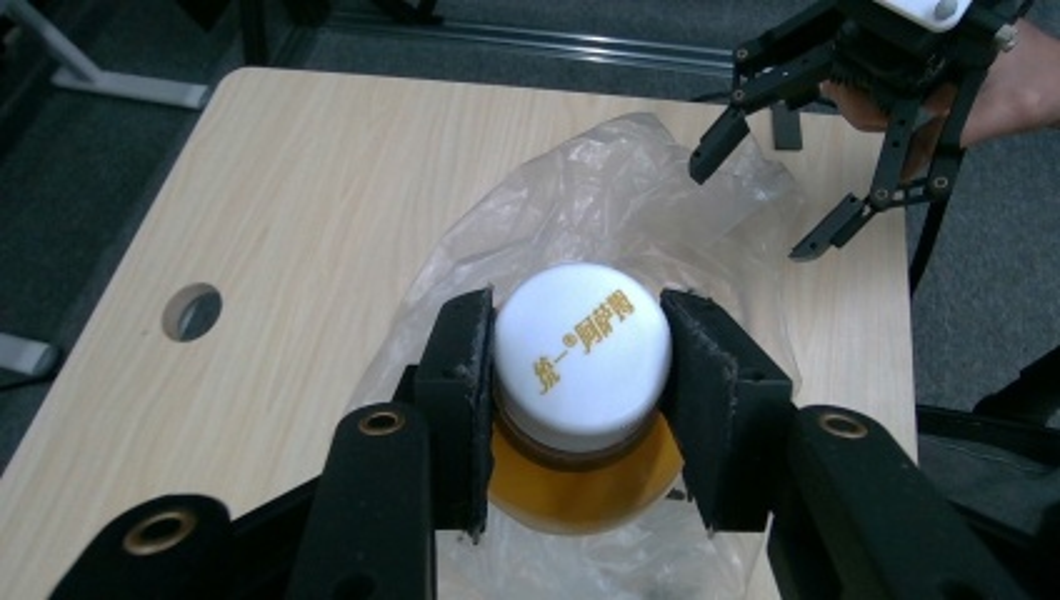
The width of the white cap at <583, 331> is 1.1 inches.
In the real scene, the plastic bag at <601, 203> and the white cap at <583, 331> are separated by 9.5 inches, point to point.
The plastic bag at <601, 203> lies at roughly 12.6 inches from the camera.
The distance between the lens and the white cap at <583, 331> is 3.6 inches.
